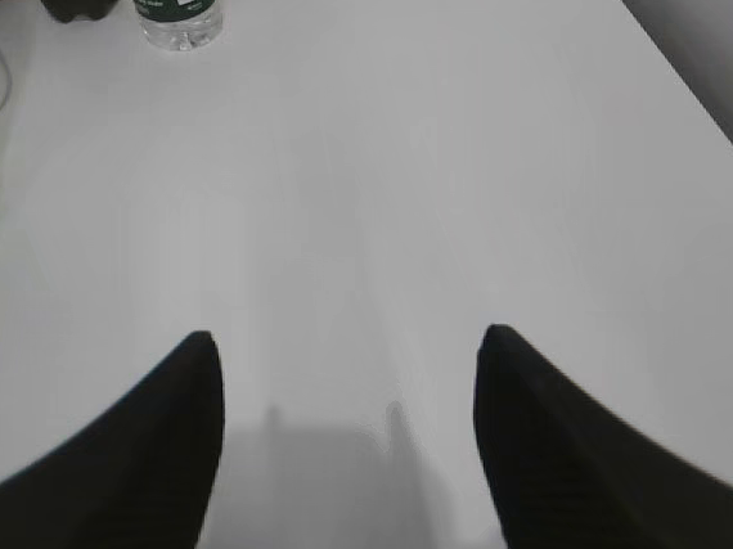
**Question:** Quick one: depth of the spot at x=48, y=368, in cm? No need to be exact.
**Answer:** 31 centimetres

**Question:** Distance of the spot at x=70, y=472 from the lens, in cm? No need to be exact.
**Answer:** 8 centimetres

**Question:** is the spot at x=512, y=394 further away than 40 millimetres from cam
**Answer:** yes

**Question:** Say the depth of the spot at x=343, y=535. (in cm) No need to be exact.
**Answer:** 26 centimetres

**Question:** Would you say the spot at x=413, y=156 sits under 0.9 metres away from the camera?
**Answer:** yes

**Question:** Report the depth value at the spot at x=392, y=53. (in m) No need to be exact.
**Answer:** 0.43 metres

